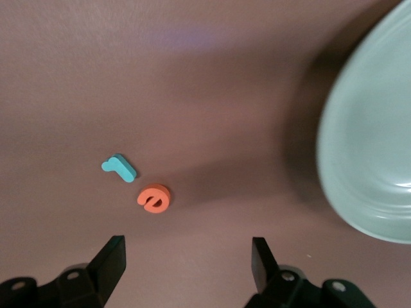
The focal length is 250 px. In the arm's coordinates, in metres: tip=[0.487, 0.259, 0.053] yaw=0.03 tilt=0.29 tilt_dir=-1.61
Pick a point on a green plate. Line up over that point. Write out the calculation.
Green plate: at (366, 148)
Where the gripper would land: (195, 196)
Gap right in the image ≈ 0.134 m
Gap up in the image ≈ 0.047 m
Image right, in the arm's axes = (cos(yaw), sin(yaw)) = (cos(0.03), sin(0.03)) = (1.000, 0.030)
Image up, in the arm's axes = (-sin(yaw), cos(yaw)) = (-0.030, 1.000)
Move = gap right × image right + gap up × image up = 0.134 × (1.000, 0.030) + 0.047 × (-0.030, 1.000) = (0.133, 0.051) m
New position = tip + move = (0.487, 0.259) + (0.133, 0.051) = (0.620, 0.310) m
Distance to move = √(0.133² + 0.051²) = 0.142 m
Lined up to begin with (within 0.02 m)? 0.142 ≥ 0.02, so no
